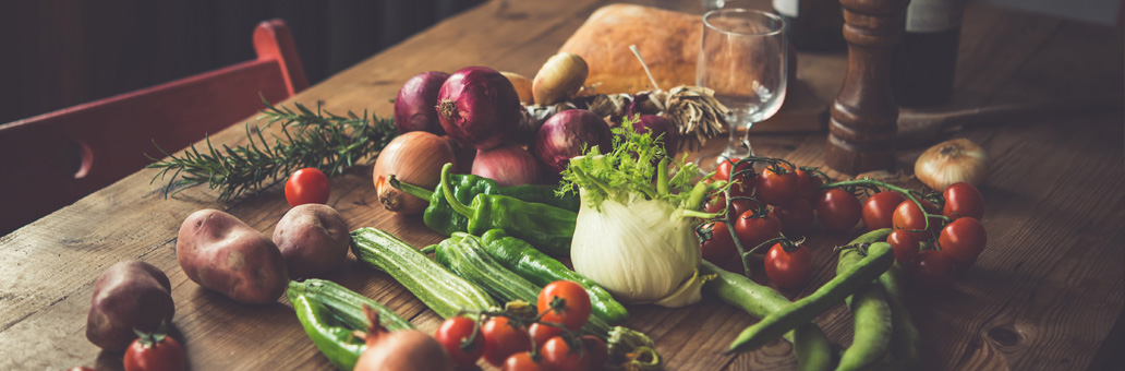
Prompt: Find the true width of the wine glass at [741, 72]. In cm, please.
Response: Around 7.6 cm.

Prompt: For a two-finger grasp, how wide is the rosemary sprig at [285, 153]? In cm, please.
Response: Around 7.1 cm.

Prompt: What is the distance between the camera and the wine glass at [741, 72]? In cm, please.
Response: Around 98.4 cm.

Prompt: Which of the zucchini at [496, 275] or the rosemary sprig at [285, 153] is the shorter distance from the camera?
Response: The zucchini.

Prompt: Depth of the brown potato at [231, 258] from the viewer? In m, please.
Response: Around 0.818 m.

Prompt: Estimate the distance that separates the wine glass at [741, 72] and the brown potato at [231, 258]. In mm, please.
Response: Around 441 mm.

